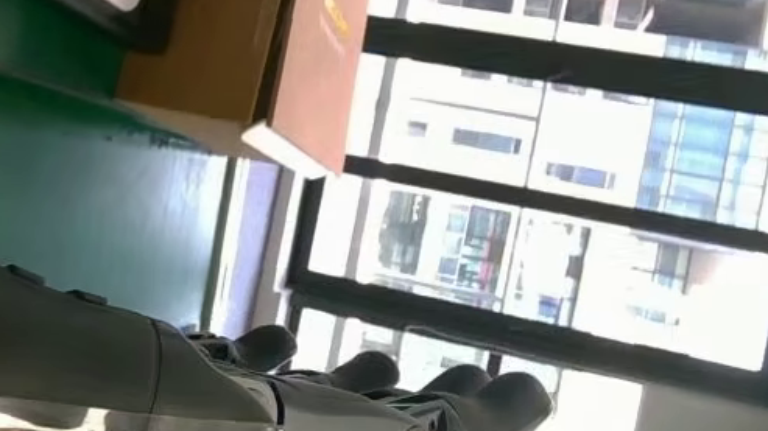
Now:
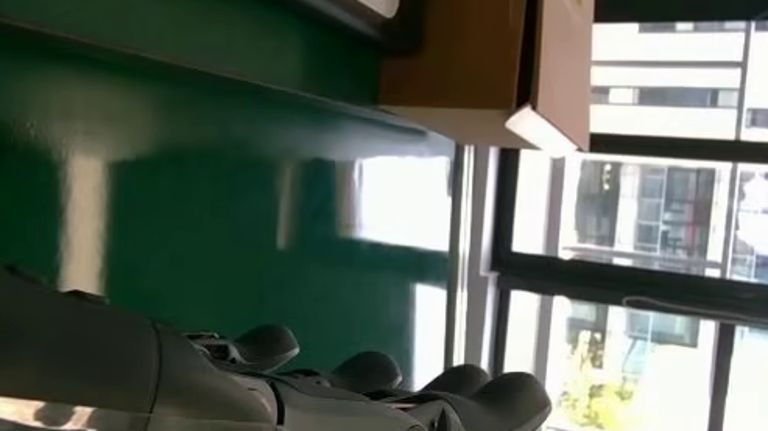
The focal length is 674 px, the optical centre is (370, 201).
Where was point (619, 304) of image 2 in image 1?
[404, 329]
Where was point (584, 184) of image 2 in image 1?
[394, 212]
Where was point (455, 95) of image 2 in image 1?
[194, 102]
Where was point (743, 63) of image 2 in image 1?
[537, 118]
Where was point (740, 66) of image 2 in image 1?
[535, 121]
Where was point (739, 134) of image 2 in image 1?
[527, 182]
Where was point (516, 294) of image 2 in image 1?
[308, 313]
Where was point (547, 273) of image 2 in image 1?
[349, 294]
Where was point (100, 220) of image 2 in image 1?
out of view
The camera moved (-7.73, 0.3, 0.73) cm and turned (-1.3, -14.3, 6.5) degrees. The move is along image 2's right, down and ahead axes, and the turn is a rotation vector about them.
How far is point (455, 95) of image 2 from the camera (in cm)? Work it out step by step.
In image 1: (194, 102)
Lens distortion: small
Without the rotation = (194, 102) rotated by (1.3, 14.3, -6.5) degrees = (355, 101)
Disparity in x = 355 - 455 = -100 px
Pixels from centre = 355 - 370 = -15 px
Depth = (focal length * move right - pixels from centre * move ahead) / disparity = (674 * (-7.73) - (-15) * 0.73) / (-100) = (-5210.02 - (-10.95)) / (-100) = -5199.07 / (-100) = 52.0 cm
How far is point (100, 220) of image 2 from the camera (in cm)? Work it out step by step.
In image 1: out of view, so can't triangulate
Depth by eye ~ 33.8 cm
